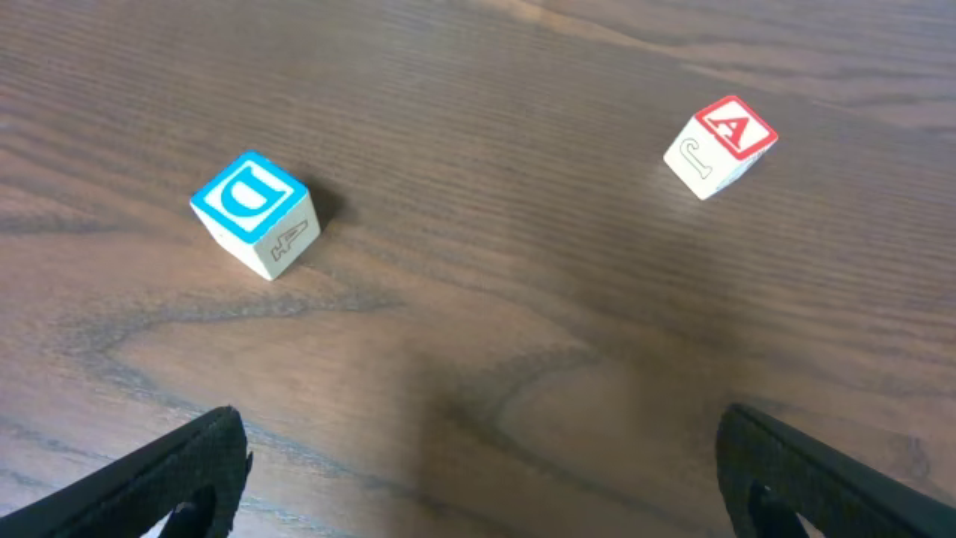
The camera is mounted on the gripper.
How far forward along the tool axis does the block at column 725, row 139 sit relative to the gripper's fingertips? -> Still 14.1 centimetres.
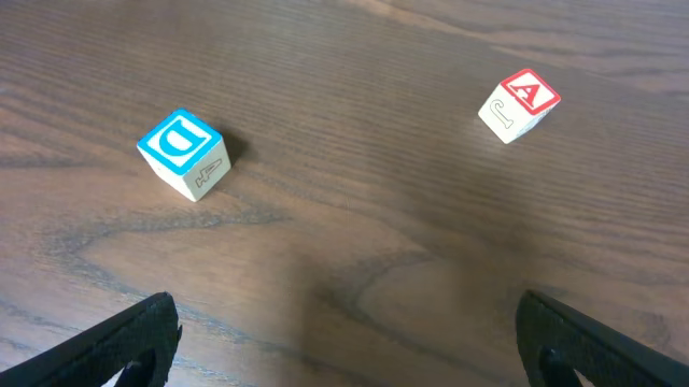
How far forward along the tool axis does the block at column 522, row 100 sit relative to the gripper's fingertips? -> Still 14.1 centimetres.
